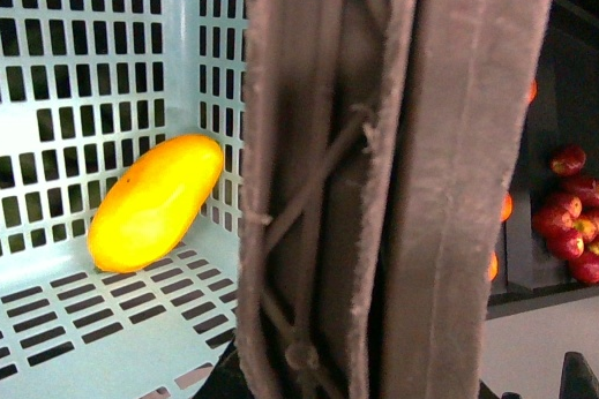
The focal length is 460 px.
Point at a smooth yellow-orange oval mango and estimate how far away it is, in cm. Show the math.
Location: (156, 200)
Opposite edges: (107, 271), (199, 134)
Span in the image = sqrt((199 - 107)^2 + (271 - 134)^2) = 165 px
Real span: about 10.8 cm
Depth = focal length * real span / span in the image = 460 * 10.8 / 165 = 30.1 cm
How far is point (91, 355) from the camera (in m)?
0.248
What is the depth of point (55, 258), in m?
0.310
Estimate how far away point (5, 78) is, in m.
0.264
